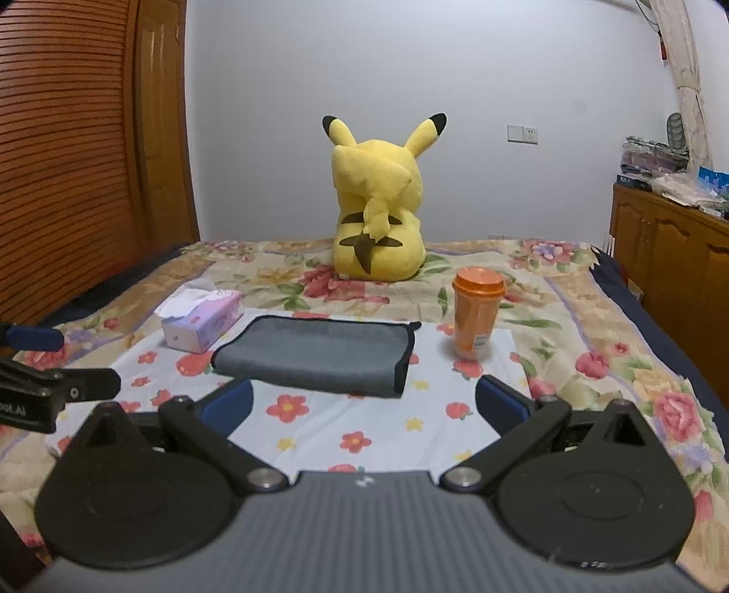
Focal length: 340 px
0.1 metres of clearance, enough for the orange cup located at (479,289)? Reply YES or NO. YES
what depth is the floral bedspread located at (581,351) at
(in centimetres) 53.3 centimetres
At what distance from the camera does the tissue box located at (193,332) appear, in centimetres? 51.2 centimetres
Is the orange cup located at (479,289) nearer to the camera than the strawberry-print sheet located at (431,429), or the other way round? the strawberry-print sheet
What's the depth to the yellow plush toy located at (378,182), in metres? 0.730 metres
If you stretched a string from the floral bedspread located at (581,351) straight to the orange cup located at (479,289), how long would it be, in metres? 0.275 metres
